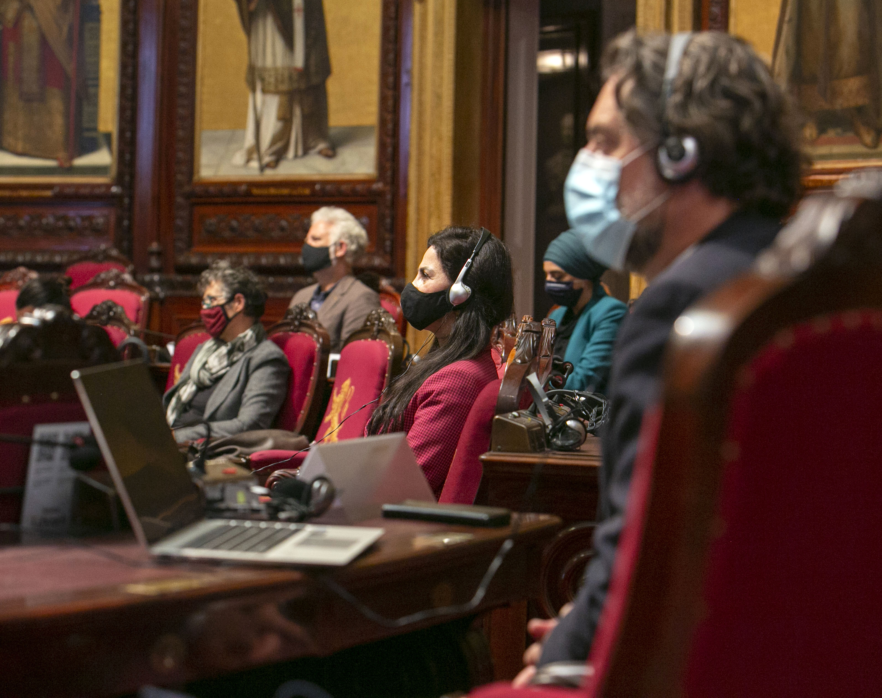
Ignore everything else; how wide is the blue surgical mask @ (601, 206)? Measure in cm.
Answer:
15 cm
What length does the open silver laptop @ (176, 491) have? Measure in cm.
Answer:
41 cm
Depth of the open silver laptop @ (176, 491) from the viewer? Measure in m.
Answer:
1.83 m
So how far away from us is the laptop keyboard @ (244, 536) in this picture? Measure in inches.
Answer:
69 in
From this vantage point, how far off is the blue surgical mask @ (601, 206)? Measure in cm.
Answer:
178 cm
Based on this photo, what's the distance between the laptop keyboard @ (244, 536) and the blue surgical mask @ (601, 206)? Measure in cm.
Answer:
60 cm
